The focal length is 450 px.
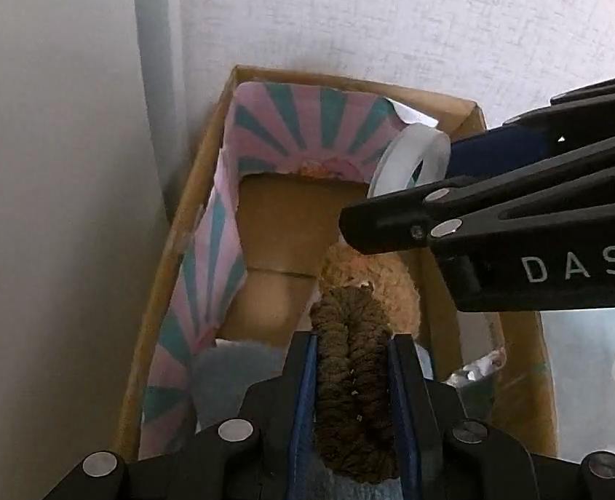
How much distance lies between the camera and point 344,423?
0.374 feet

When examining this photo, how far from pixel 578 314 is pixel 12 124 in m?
0.379

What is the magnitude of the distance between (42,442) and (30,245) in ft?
0.302

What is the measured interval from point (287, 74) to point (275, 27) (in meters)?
0.042

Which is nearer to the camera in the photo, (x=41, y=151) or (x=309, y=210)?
(x=41, y=151)

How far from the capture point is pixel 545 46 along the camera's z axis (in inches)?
10.07

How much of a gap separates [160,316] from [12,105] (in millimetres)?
102

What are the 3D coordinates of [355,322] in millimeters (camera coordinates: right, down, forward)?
(14, 22, 131)

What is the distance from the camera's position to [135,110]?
0.765 feet

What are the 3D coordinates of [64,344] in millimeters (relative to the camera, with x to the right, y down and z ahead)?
(-118, 46, 191)

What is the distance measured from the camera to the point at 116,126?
21.4 centimetres

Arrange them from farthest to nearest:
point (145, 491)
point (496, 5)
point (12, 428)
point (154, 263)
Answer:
point (154, 263)
point (496, 5)
point (12, 428)
point (145, 491)

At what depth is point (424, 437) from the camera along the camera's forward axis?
0.264 feet

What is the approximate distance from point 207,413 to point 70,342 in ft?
0.269

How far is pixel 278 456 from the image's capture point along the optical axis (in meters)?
0.080

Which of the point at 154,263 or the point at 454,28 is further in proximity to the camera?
the point at 154,263

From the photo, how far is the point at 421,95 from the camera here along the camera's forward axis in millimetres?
275

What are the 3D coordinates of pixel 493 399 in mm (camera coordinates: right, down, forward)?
(90, 75, 199)

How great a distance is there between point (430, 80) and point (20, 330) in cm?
29.4

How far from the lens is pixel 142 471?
3.11 inches

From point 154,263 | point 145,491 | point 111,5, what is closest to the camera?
point 145,491

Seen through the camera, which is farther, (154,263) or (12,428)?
(154,263)

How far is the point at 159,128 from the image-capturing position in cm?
29.5
